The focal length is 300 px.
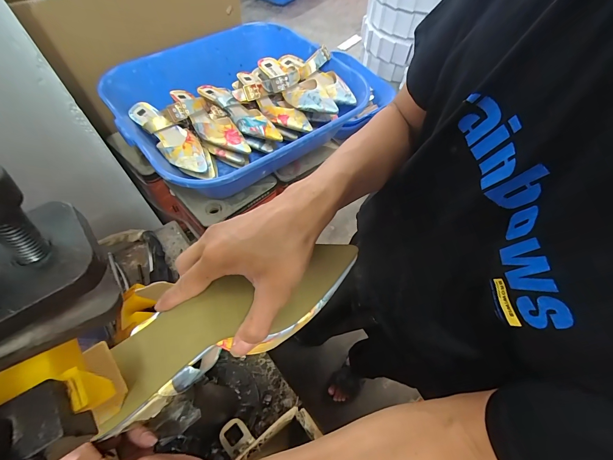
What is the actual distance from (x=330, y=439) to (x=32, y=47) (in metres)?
0.673

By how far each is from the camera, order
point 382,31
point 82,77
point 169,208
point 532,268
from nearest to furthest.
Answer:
1. point 532,268
2. point 169,208
3. point 82,77
4. point 382,31

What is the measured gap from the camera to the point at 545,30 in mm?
178

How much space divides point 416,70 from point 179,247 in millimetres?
560

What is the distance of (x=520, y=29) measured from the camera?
194 mm

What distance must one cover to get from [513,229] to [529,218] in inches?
0.66

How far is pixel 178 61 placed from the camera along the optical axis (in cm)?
82.3

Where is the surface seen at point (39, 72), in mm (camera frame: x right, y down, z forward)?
(-420, -248, 467)

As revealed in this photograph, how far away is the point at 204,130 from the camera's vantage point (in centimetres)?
71.5

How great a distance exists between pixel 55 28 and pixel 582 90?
4.123 ft

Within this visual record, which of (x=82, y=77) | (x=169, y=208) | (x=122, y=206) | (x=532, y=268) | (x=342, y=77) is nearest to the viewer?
(x=532, y=268)

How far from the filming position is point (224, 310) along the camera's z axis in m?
0.252

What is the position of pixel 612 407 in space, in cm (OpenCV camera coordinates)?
(18.4, 10.7, 17.8)

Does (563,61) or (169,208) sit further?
(169,208)

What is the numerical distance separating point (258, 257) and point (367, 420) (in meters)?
0.203

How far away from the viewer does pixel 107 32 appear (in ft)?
2.969

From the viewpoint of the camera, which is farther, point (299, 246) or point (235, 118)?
point (235, 118)

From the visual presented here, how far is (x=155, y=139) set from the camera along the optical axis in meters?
0.726

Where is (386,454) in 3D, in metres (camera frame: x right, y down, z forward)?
(0.070, 0.195, 0.258)

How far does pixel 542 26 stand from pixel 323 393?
1171 millimetres

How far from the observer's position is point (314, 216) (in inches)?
9.83

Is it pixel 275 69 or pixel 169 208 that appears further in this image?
pixel 169 208

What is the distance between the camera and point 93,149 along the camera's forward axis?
58.9 centimetres
